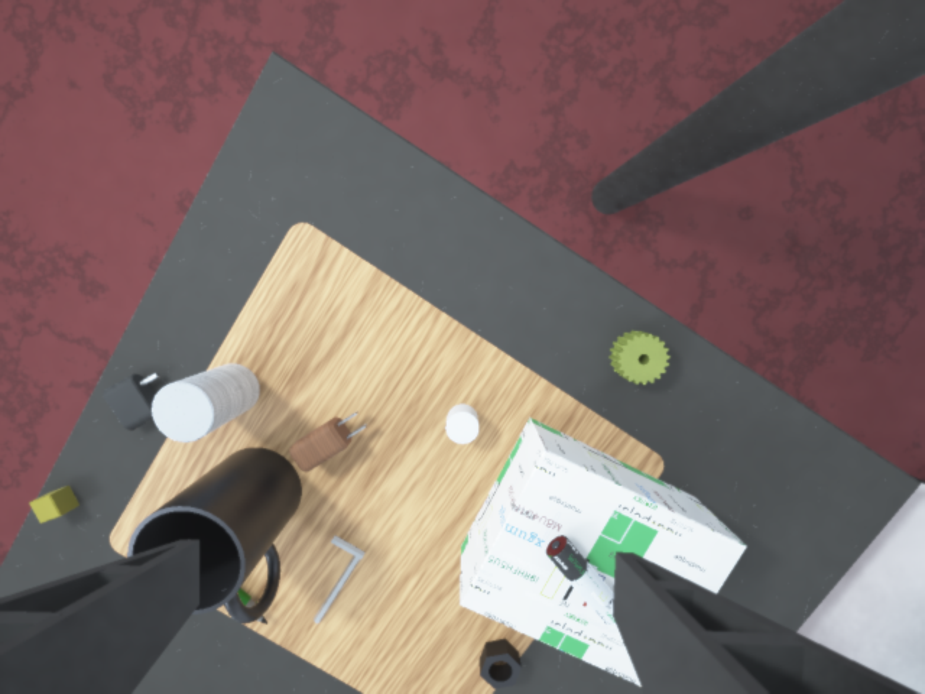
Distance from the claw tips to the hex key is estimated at 34.9 cm.
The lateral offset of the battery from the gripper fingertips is 8.9 cm right.
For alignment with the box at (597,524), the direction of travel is right.
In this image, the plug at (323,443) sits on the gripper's left.
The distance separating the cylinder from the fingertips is 26.6 cm.
